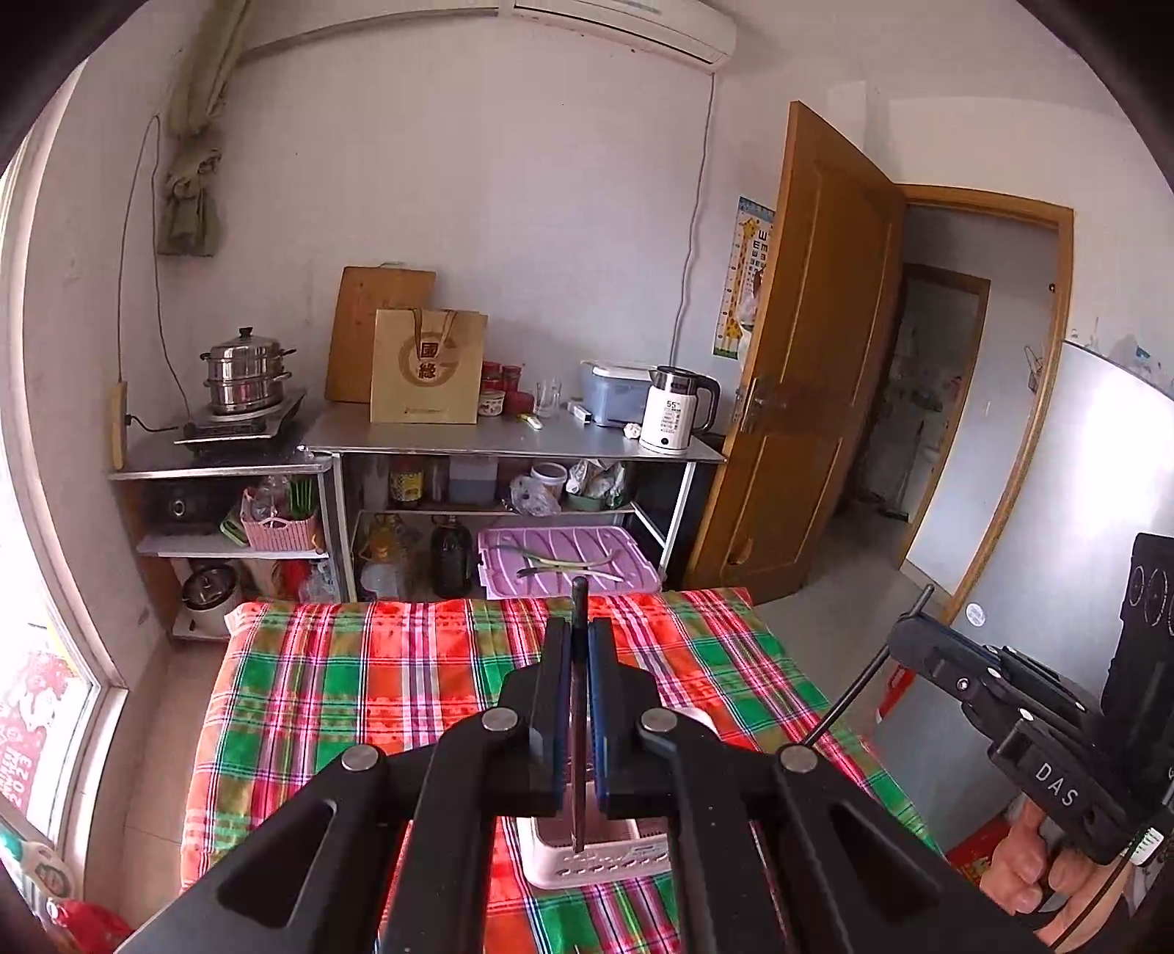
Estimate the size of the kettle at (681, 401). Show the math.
Actual size: about 24.0 cm
Opposite edges: (674, 453), (686, 370)
Apparent size = sqrt((686 - 674)^2 + (453 - 370)^2) = 84 px
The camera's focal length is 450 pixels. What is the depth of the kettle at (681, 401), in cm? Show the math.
Distance from the camera = focal length * actual size / apparent size = 450 * 24.0 / 84 = 128.6 cm
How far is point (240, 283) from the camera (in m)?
0.996
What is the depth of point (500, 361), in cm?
143.9
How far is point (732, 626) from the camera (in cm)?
65.1
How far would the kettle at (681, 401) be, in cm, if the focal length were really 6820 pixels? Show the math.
Distance from the camera = focal length * actual size / apparent size = 6820 * 24.0 / 84 = 1948.6 cm
